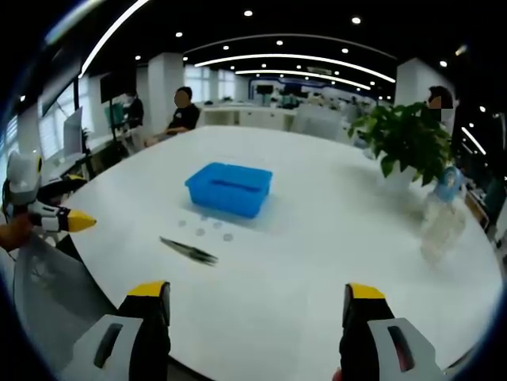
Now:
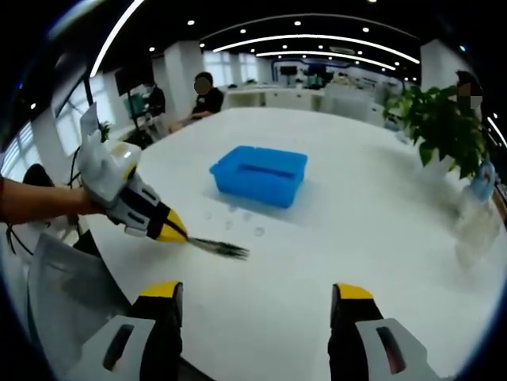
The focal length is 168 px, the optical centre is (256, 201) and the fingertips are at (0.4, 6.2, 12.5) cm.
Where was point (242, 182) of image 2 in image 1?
[213, 194]
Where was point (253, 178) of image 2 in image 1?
[223, 192]
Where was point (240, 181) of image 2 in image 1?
[211, 194]
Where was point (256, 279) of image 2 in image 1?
[226, 280]
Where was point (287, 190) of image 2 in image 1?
[253, 202]
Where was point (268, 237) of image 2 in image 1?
[237, 243]
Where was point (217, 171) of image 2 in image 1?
[191, 184]
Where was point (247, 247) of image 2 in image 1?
[216, 255]
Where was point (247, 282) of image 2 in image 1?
[218, 282]
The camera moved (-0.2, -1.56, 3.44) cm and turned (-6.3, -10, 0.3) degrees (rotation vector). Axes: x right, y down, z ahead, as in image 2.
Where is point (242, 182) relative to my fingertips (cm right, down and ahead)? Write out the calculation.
In image 1: (213, 194)
Lens distortion: small
Without the rotation = (213, 194) rotated by (6.3, 10, -0.3) degrees = (243, 176)
Disparity in y = 176 - 182 = -6 px, too small to triangulate
Estimated depth: about 30.8 cm
Right of the camera = (x - centre x) * depth / focal length = (242 - 256) * 30.8 / 168 = -2.6 cm
Down from the camera = (y - centre y) * depth / focal length = (182 - 201) * 30.8 / 168 = -3.5 cm
From the fingertips = (right, down, depth) - fingertips = (-2.6, -3.5, 30.8) - (0.4, 6.2, 12.5) = (-3.0, -9.7, 18.3) cm
If I closed now, would that point be between the fingertips? no
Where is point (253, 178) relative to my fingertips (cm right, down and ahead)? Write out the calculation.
In image 1: (223, 192)
Lens distortion: small
Without the rotation = (223, 192) rotated by (6.3, 10, -0.3) degrees = (252, 174)
Disparity in y = 174 - 178 = -4 px, too small to triangulate
Estimated depth: about 29.0 cm
Right of the camera = (x - centre x) * depth / focal length = (253 - 256) * 29.0 / 168 = -0.5 cm
Down from the camera = (y - centre y) * depth / focal length = (178 - 201) * 29.0 / 168 = -4.0 cm
From the fingertips = (right, down, depth) - fingertips = (-0.5, -4.0, 29.0) - (0.4, 6.2, 12.5) = (-0.9, -10.2, 16.5) cm
If I closed now, would that point be between the fingertips? no
